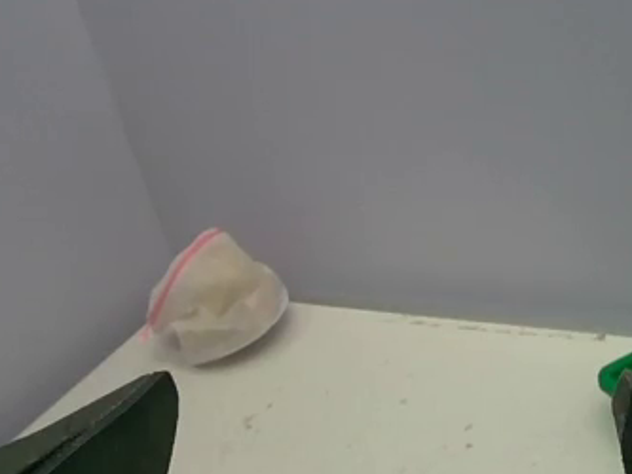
Depth check: which is nearer the camera, the point at <188, 154> or the point at <604, 437>?
point at <604, 437>

Which of these two is further from the camera: the point at <589, 382>, the point at <177, 380>?
point at <177, 380>

camera to the point at <338, 234> distance pls
Measure in millimeters. No need to be exact.
1024

What depth would a depth sensor at the camera report for the point at <181, 181> (millimeters)? No need to be exact.
1140

In this picture, how far from the camera is the point at <464, 192> (millimeters)? No need to be exact.
883

